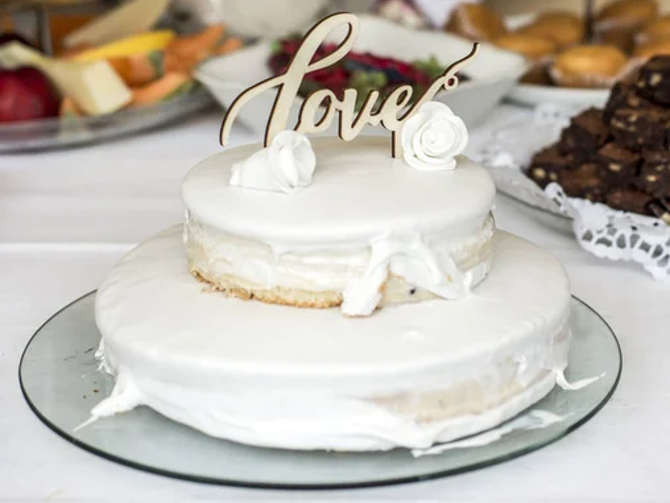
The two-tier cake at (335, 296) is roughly 24.4 cm across.
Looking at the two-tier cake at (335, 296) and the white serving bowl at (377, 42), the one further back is the white serving bowl.
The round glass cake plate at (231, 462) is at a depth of 79.5 cm.
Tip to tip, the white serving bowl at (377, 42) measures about 29.0 cm.
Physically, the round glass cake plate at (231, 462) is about 28.6 cm in length.
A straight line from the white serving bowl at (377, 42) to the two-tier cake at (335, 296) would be 69.9 cm long.
